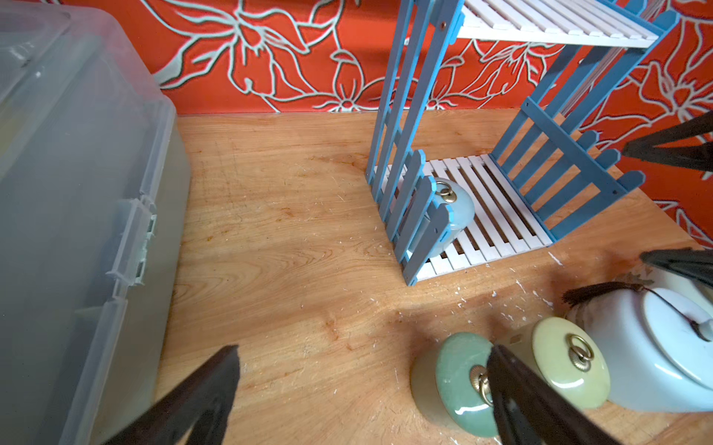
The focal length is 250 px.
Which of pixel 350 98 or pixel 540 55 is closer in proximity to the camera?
pixel 350 98

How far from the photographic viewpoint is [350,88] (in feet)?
1.836

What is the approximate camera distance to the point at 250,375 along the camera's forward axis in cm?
27.8

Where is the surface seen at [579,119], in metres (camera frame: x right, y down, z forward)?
(0.330, -0.135, 0.375)

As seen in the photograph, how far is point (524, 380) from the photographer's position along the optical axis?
0.241 feet

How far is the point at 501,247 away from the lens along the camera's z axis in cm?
41.0

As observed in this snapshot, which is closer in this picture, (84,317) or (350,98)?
(84,317)

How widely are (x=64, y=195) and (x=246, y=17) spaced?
37.7cm

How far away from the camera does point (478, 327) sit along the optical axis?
0.348 metres

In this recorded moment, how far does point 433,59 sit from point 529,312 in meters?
0.358

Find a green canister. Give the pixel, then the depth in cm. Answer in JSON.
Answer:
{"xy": [459, 378], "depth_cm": 22.9}

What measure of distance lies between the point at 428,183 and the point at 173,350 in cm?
32.8

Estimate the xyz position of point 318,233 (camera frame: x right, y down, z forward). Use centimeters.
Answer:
(-6.6, 2.7, 38.8)

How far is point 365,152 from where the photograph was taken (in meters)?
0.507

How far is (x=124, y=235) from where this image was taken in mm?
208

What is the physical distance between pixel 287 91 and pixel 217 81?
0.425 ft

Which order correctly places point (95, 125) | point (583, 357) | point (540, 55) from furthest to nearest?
point (540, 55) → point (583, 357) → point (95, 125)

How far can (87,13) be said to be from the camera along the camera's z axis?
22.9 cm
